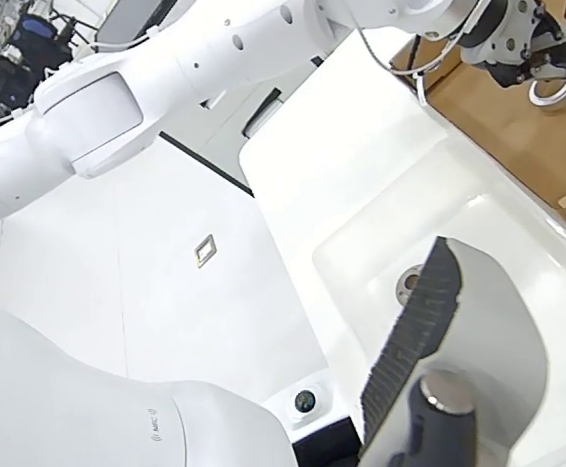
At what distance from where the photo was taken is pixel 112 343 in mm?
2447

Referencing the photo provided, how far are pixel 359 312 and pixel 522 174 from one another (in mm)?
236

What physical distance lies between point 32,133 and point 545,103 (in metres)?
0.551

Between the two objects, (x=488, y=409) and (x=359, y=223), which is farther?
(x=359, y=223)

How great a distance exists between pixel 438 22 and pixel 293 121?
1.493 ft

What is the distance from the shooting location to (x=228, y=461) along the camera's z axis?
51.3 cm

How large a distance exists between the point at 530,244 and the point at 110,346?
2.345 m

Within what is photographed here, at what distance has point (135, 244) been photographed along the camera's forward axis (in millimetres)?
2770

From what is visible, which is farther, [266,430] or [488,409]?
[266,430]

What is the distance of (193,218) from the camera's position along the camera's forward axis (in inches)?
94.52

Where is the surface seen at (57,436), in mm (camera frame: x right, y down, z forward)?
(-209, 187, 402)

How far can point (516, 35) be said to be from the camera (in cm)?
49.3

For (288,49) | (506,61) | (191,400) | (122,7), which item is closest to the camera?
(288,49)

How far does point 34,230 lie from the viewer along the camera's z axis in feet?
12.898

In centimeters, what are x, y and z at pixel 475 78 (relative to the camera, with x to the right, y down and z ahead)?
(23.5, -19.6, 65.2)

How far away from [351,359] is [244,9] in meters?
0.408

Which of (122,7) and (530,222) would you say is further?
(122,7)

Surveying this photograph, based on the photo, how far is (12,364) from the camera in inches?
16.15

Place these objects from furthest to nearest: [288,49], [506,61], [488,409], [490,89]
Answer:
[490,89] > [506,61] > [288,49] > [488,409]

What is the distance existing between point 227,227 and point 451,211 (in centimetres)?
164.2

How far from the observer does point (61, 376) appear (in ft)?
1.477

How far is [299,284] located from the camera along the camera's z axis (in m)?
0.722

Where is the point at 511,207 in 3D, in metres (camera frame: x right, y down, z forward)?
(0.234, -0.027, 0.546)
